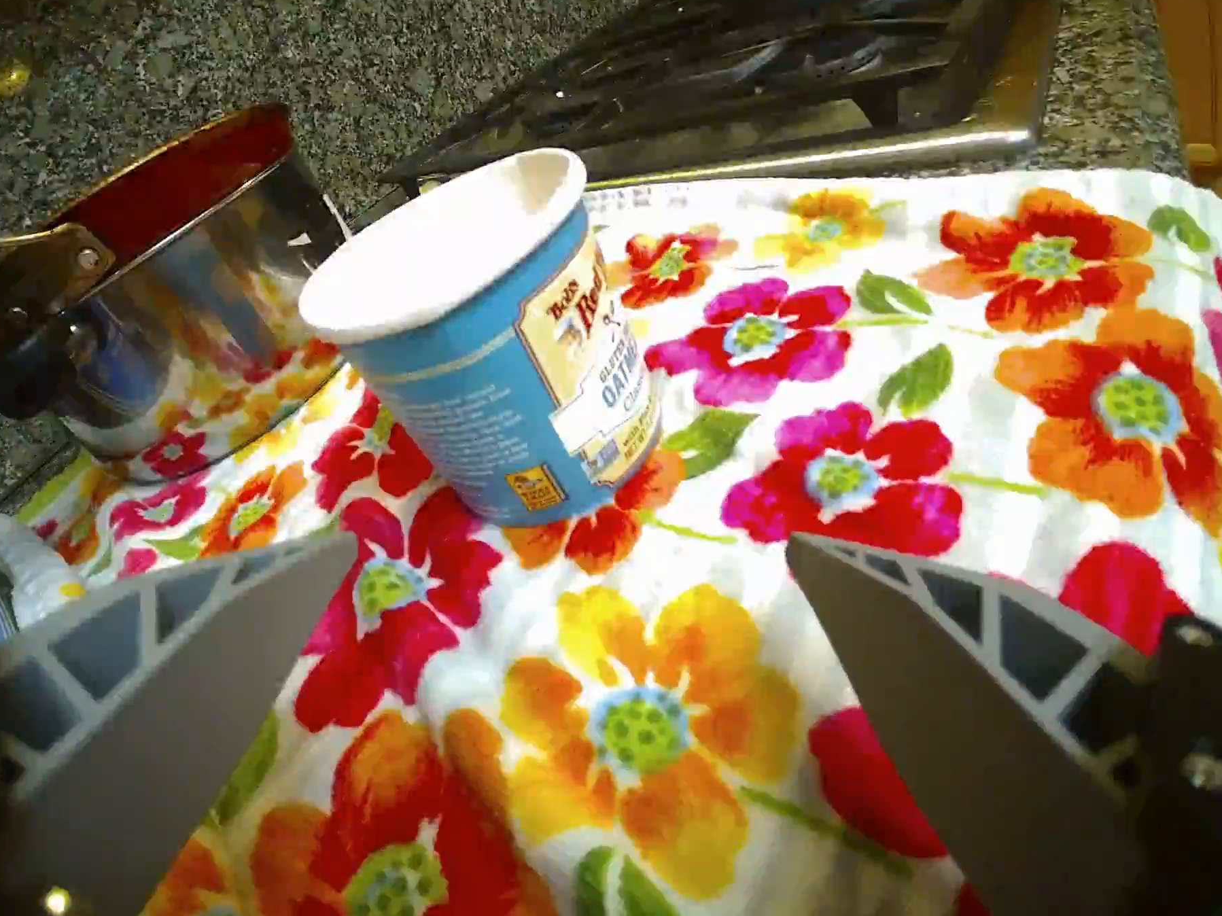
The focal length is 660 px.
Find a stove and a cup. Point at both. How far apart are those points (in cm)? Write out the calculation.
Stove: at (923, 68), depth ≈ 27.5 cm
Cup: at (469, 307), depth ≈ 14.6 cm
Difference across the image ≈ 21.5 cm
Depth difference = 27.5 - 14.6 = 12.9 cm
Distance = √(difference across the image² + depth difference²) = √(21.5² + 12.9²) = 25.1 cm
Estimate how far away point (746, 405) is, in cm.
19.5
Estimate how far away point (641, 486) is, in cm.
18.7
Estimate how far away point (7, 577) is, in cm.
26.9
